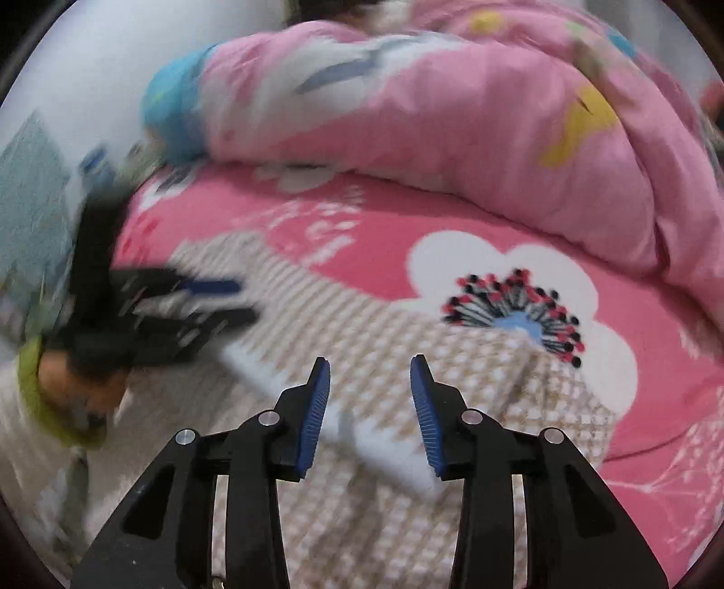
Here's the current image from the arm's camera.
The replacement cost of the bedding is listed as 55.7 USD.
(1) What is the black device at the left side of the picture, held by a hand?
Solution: A hand-held gripper
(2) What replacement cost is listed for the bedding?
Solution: 55.7 USD
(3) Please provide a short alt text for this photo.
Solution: Black gripper jaws hover above checked beige and white fabric on a bed with pink floral bedding.
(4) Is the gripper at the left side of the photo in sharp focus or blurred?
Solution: Blurred
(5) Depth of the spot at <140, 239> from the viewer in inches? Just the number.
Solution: 14.7
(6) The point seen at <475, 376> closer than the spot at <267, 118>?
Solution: Yes
